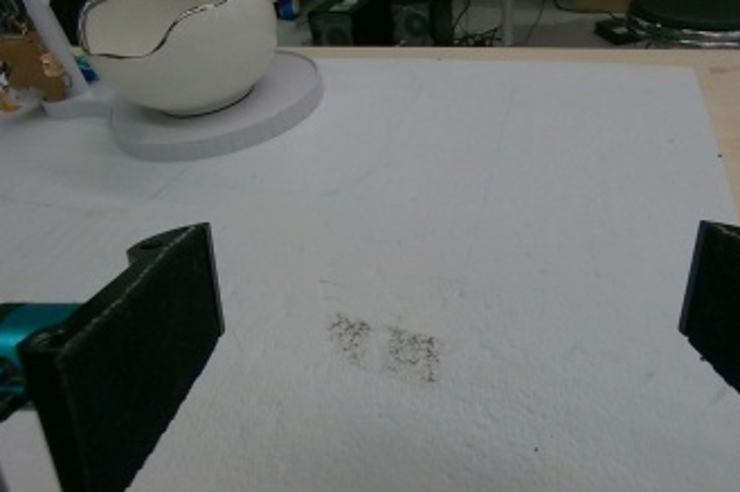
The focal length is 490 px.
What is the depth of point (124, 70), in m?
0.310
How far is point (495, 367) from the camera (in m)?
0.187
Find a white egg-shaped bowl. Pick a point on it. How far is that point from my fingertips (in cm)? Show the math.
Where the fingertips would meet: at (436, 250), depth ≈ 11.2 cm
White egg-shaped bowl: at (178, 34), depth ≈ 29.9 cm
Ahead = object depth - fingertip depth = 29.9 - 11.2 = 18.7 cm
Right of the fingertips ≈ -14.4 cm
Down from the fingertips ≈ -12.2 cm
Distance = √(ahead² + right² + down²) = √(18.7² + (-14.4)² + (-12.2)²) = 26.6 cm
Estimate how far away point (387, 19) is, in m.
1.775
